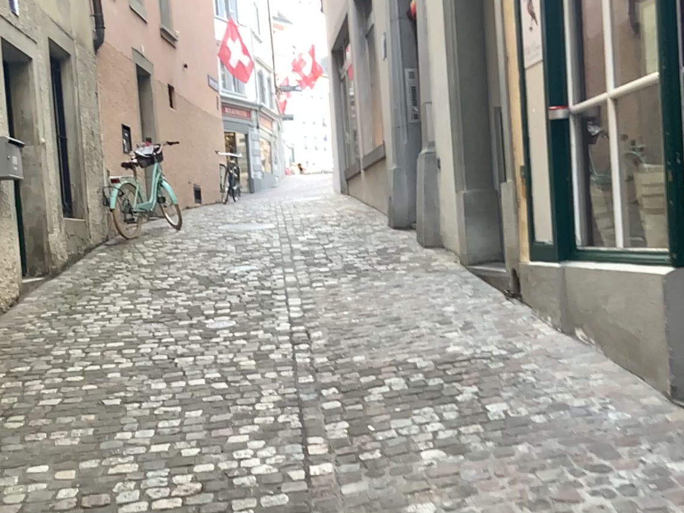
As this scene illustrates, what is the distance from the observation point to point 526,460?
3362mm

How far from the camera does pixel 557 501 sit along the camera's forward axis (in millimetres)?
2999

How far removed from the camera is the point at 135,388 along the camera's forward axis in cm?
480

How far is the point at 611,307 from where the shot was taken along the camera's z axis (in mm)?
4454

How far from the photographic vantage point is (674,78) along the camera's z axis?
3856 mm

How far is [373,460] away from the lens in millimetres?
3549

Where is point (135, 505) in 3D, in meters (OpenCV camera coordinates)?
(-0.70, 0.85, 3.34)

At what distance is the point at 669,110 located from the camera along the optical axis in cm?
387

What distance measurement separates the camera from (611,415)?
12.2 ft

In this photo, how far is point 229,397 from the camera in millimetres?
4528
